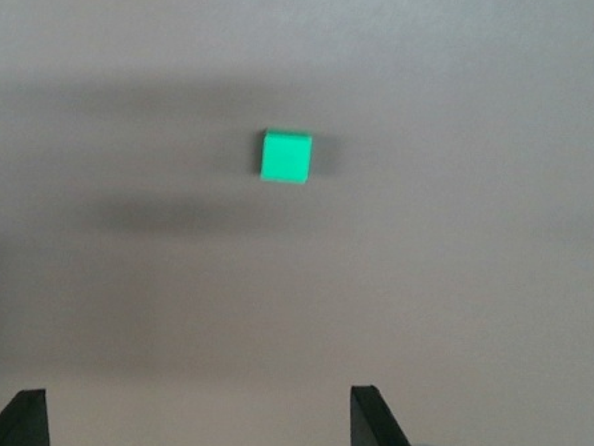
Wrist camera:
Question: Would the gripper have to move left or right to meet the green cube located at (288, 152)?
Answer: Right.

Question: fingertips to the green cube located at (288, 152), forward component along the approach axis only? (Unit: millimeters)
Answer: 250 mm.

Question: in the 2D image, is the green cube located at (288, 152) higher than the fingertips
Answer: Yes.

